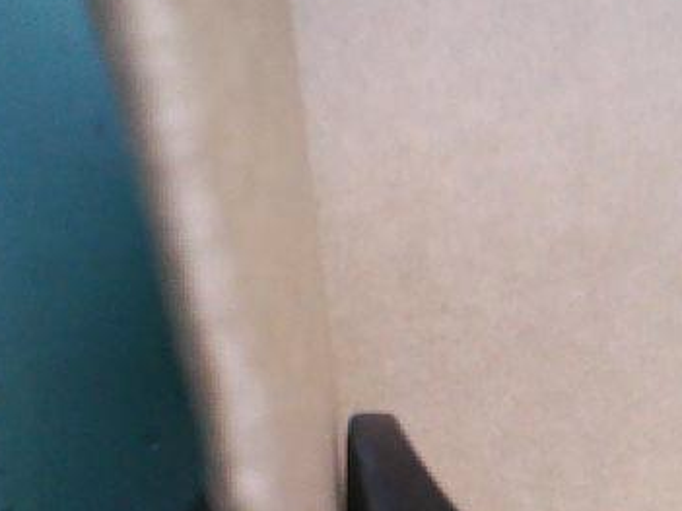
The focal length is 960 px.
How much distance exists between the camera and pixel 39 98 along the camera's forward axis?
0.186 meters

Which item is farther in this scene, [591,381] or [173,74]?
[591,381]

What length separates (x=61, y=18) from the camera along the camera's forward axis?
184 mm

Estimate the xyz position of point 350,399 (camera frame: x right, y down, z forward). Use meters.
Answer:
(0.002, 0.029, 0.194)

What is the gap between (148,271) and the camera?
0.191 m

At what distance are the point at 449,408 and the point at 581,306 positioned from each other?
34 mm

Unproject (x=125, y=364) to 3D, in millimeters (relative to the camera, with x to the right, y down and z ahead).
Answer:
(-43, 22, 193)

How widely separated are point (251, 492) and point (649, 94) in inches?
5.30

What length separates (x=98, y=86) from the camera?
0.611 feet

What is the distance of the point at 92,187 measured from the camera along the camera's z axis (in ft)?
0.618

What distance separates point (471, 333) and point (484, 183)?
0.100 feet

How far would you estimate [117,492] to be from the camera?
19.6cm

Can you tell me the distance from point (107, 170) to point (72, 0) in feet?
0.109

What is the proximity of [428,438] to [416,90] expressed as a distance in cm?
7.0

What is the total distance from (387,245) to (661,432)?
0.069m

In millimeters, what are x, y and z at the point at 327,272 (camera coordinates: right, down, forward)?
(-3, 3, 191)

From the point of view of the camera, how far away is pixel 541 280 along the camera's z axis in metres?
0.196

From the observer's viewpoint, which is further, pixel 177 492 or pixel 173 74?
pixel 177 492

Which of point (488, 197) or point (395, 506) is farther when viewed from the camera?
point (488, 197)

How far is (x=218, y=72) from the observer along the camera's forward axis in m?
0.160

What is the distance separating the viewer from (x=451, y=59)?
18.9 cm

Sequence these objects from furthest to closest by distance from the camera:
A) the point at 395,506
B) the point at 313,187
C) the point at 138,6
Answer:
the point at 313,187 > the point at 138,6 > the point at 395,506

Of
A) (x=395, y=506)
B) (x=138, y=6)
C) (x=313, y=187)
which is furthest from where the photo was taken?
(x=313, y=187)
